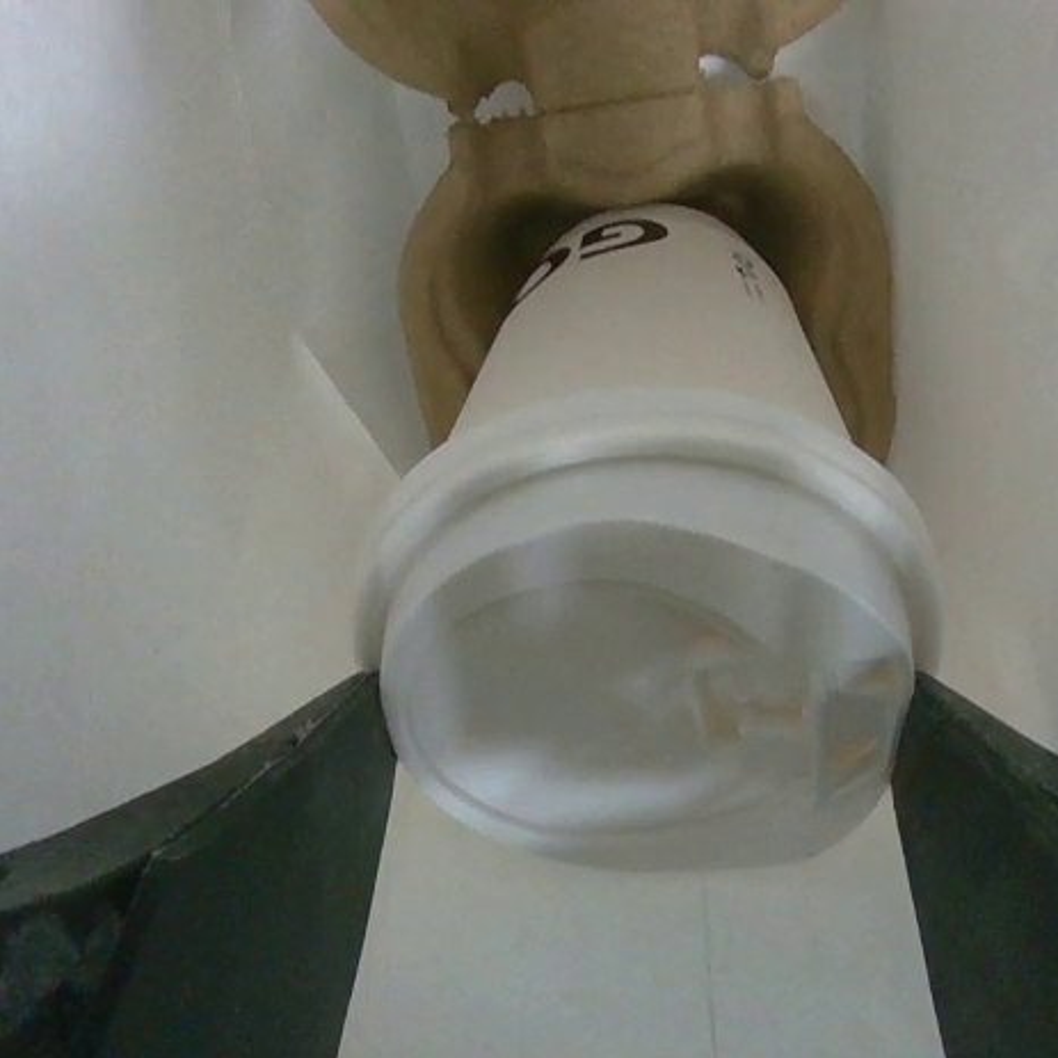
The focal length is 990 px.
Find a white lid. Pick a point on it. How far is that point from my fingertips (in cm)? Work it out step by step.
Where the fingertips would meet: pixel (641, 681), depth: about 14.9 cm
White lid: pixel (654, 611), depth: about 12.6 cm
Ahead = object depth - fingertip depth = 12.6 - 14.9 = -2.3 cm
Right of the fingertips: about 0.2 cm
Down from the fingertips: about -1.2 cm
Total distance = sqrt(ahead^2 + right^2 + down^2) = sqrt((-2.3)^2 + 0.2^2 + (-1.2)^2) = 2.6 cm
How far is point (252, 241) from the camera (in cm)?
25.4
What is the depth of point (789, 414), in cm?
13.3
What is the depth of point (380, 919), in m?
0.323
